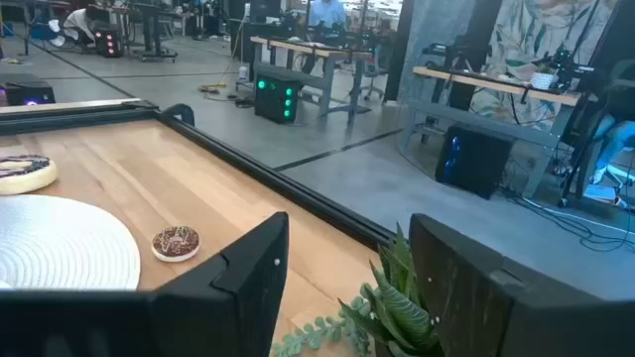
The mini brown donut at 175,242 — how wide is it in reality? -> 4.9 cm
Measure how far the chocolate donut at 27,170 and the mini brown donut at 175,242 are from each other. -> 24.7 cm
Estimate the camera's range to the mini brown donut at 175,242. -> 34.5 cm
